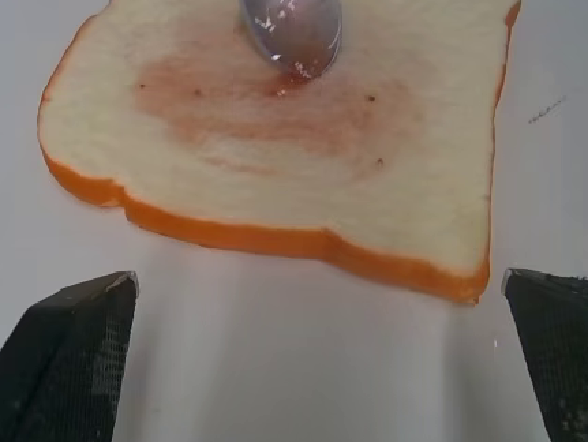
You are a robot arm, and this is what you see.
Q: From this vantage point, how far off is the small shiny silver metal spoon located at (289, 6)? (Unit: inches)
A: 6.5
Q: Which is closest to the camera between pixel (108, 199) and pixel (33, 313)?
A: pixel (33, 313)
Q: Which object, pixel (431, 382) or pixel (85, 94), has more distance to the camera?
A: pixel (85, 94)
Q: So how far is the small shiny silver metal spoon located at (289, 6) from pixel (306, 160)? (Unit: inches)
A: 2.1
Q: Find the depth of pixel (450, 79). (Unit: inches)
A: 6.2
